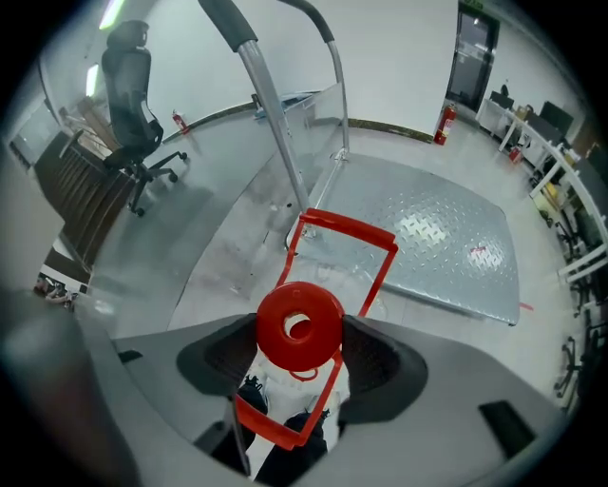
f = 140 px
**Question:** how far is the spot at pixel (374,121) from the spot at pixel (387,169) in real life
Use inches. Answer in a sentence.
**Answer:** The 3D distance between the spot at pixel (387,169) and the spot at pixel (374,121) comes to 38.9in.

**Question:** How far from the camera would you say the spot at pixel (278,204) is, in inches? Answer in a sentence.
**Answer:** The distance between the lens and the spot at pixel (278,204) is 28.9in.

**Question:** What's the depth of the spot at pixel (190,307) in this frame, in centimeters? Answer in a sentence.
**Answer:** Looking through the camera, the spot at pixel (190,307) is about 38.9cm away.

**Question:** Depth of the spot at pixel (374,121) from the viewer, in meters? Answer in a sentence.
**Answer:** The spot at pixel (374,121) sits 1.042m from the camera.

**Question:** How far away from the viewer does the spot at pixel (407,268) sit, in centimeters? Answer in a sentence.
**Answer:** Looking through the camera, the spot at pixel (407,268) is about 41.5cm away.

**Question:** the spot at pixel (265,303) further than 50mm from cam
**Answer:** yes

